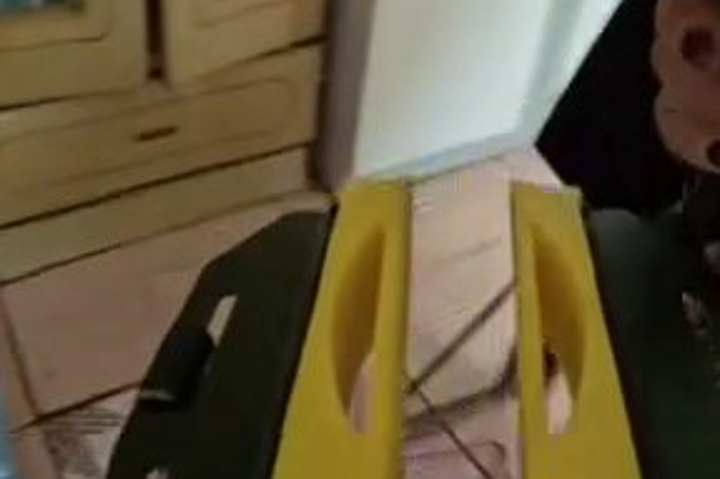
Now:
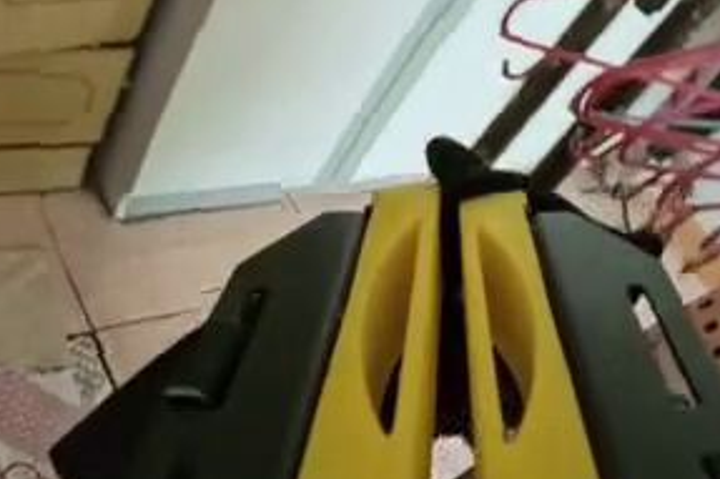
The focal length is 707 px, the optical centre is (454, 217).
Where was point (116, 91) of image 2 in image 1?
[316, 86]
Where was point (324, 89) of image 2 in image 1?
[505, 34]
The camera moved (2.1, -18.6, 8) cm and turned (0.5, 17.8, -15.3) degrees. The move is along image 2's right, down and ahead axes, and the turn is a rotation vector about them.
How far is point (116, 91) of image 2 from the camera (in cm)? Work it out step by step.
In image 1: (316, 86)
Lens distortion: too large to triangulate
Depth ≈ 159.9 cm
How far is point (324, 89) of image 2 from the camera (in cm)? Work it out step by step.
In image 1: (505, 34)
Lens distortion: small
Corrected for the turn = (505, 34) rotated by (-0.5, -17.8, 15.3) degrees = (332, 28)
Shift in y = 28 - 89 = -61 px
Pixels from centre = 28 - 217 = -189 px
Depth = (focal length · move down - pixels from centre · move ahead) / shift = (707 · (-18.6) - (-189) · 8) / (-61) = (-13150.2 - (-1512)) / (-61) = -11638.2 / (-61) = 190.8 cm
